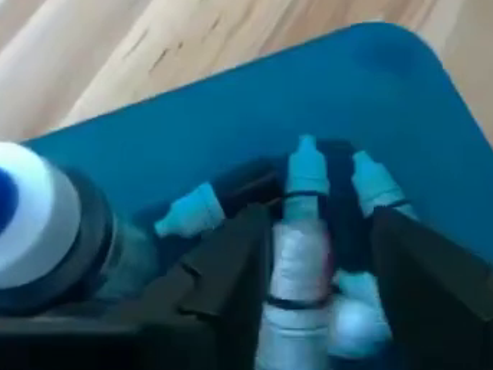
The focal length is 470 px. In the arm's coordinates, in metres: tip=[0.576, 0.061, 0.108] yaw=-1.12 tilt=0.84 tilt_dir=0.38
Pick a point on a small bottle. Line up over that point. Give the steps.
Small bottle: at (15, 231)
Spot straight below the gripper: (304, 276)
Error right in the image ≈ -0.063 m
Error up in the image ≈ -0.008 m (measured parallel to the ground, though from here the point appears above the landing spot)
Image right, in the arm's axes = (cos(yaw), sin(yaw)) = (cos(-1.12), sin(-1.12)) = (0.436, -0.900)
Image up, in the arm's axes = (-sin(yaw), cos(yaw)) = (0.900, 0.436)
Move = error right × image right + error up × image up = -0.063 × (0.436, -0.900) + (-0.008) × (0.900, 0.436) = (-0.035, 0.053) m
New position = tip + move = (0.576, 0.061) + (-0.035, 0.053) = (0.541, 0.114) m
Distance to move = √((-0.035)² + 0.053²) = 0.064 m
Lined up to begin with (within 0.02 m)? 0.064 ≥ 0.02, so no
